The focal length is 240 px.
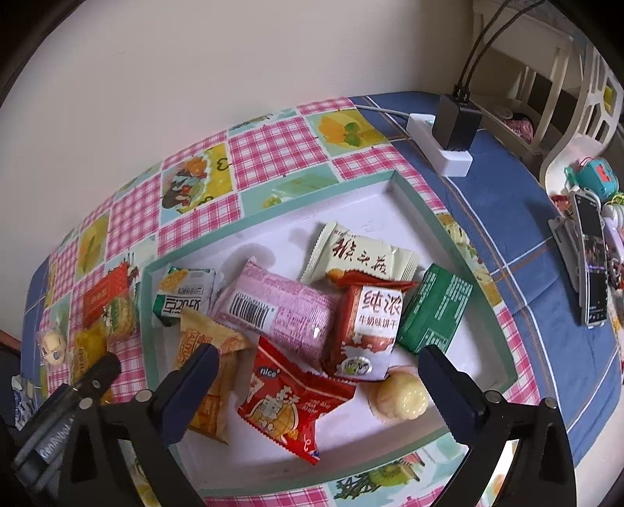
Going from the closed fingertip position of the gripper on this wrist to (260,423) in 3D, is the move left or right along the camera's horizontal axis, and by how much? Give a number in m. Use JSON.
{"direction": "left", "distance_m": 0.035}

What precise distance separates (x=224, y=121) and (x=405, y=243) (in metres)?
0.351

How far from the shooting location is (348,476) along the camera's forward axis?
117 millimetres

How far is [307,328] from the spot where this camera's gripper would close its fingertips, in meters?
0.034

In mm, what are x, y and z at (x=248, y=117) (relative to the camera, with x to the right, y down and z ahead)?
(-116, -269, 335)

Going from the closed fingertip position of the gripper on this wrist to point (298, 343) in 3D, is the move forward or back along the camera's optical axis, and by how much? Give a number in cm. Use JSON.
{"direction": "forward", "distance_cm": 3.2}

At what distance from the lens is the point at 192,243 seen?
0.216m

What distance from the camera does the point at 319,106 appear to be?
1.093 ft

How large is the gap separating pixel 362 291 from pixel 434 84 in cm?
52.0

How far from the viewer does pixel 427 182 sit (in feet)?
0.820

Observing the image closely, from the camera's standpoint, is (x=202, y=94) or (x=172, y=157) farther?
(x=172, y=157)

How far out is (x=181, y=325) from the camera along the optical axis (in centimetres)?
16.5

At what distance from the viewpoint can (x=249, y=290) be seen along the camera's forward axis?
6.91 inches

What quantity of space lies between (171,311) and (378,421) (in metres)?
0.197

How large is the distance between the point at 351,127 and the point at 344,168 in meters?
0.102

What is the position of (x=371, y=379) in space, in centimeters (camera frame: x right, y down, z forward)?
(3.8, 7.1, 15.0)

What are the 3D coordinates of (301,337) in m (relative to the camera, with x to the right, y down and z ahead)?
(-0.010, 0.044, 0.161)

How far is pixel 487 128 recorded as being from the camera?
0.983 feet

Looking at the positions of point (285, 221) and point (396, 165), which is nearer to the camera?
point (285, 221)

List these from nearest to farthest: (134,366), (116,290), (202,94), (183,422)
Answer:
(183,422) < (134,366) < (116,290) < (202,94)

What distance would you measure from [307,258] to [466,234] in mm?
169

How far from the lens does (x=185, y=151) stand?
1.065ft

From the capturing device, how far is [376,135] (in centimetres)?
29.8

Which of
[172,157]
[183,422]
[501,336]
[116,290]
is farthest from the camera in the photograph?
[172,157]

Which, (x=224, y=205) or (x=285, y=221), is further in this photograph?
(x=224, y=205)

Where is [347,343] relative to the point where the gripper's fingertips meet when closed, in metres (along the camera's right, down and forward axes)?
(0.019, 0.007, 0.020)

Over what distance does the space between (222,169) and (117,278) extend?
214 mm
